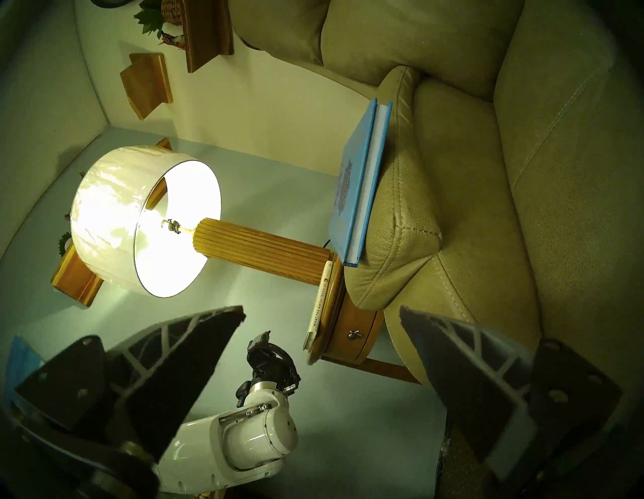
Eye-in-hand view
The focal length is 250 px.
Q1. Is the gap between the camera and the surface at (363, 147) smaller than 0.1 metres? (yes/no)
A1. No

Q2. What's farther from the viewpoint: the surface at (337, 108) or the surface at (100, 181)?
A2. The surface at (337, 108)

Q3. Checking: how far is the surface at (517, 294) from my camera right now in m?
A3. ~0.181 metres

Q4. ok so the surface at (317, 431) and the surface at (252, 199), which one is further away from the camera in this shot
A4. The surface at (252, 199)

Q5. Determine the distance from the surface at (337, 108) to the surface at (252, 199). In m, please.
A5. ~0.638 metres

